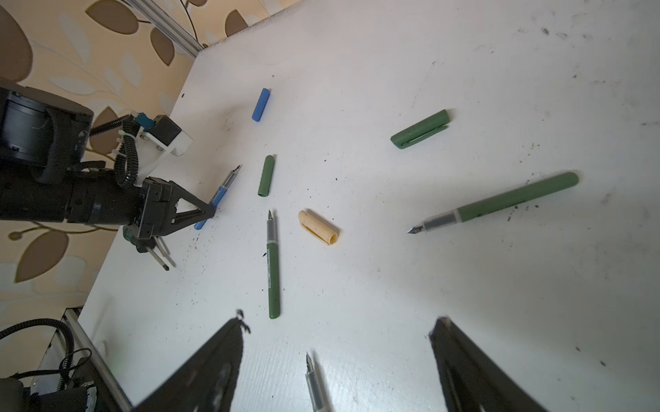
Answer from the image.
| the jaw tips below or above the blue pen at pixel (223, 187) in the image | below |
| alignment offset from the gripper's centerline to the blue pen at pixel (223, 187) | left: 0.185 metres / down: 0.067 metres |
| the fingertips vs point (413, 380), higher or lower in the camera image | higher |
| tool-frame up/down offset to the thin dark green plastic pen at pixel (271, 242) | down: 0.087 metres |
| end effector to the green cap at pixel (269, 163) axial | 0.264 metres |
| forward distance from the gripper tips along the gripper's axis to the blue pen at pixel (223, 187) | 0.287 metres |
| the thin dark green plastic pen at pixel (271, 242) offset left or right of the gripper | left: 0.080 metres |
